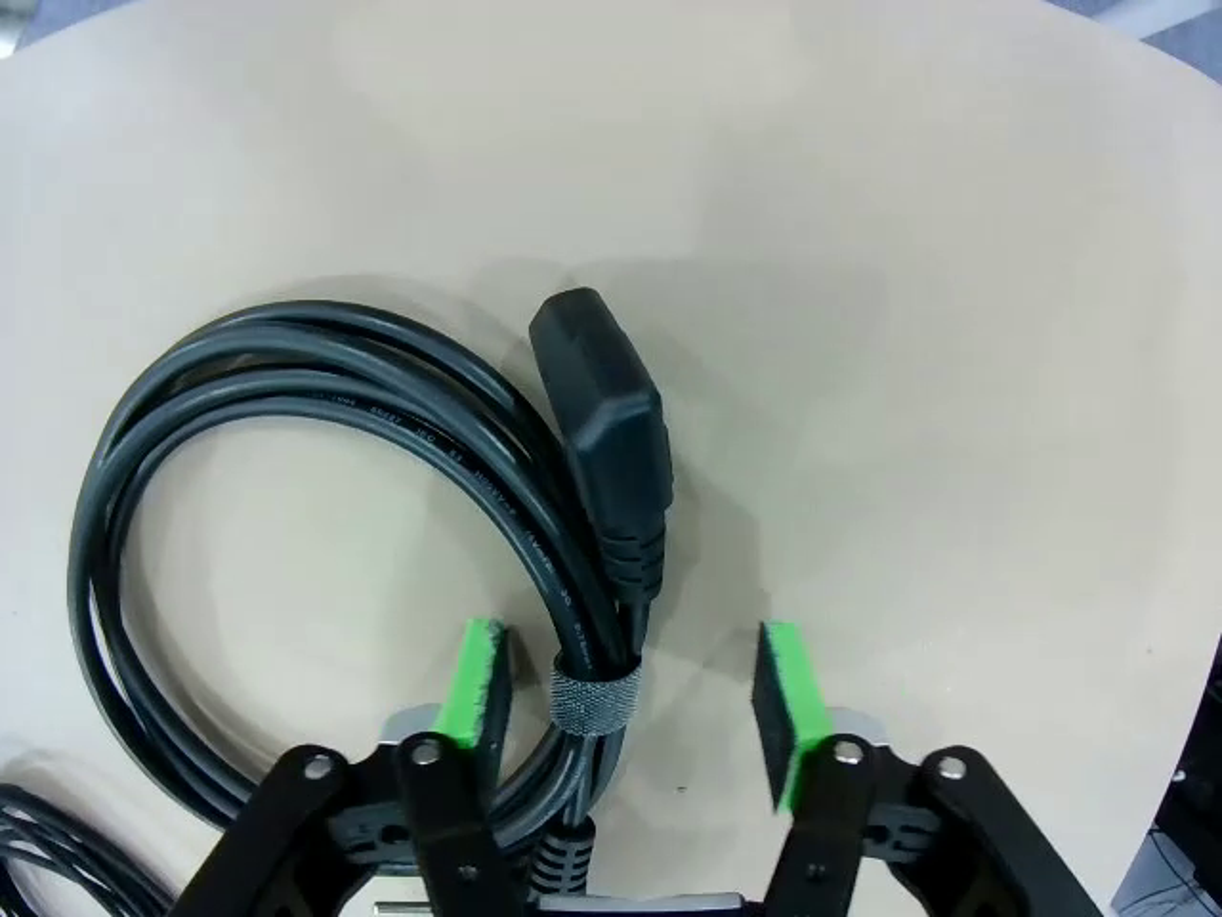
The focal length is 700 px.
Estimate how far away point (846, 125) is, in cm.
13.1
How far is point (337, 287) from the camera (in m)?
0.139
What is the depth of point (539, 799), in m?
0.150
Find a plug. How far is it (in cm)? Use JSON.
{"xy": [604, 396], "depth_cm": 10.7}
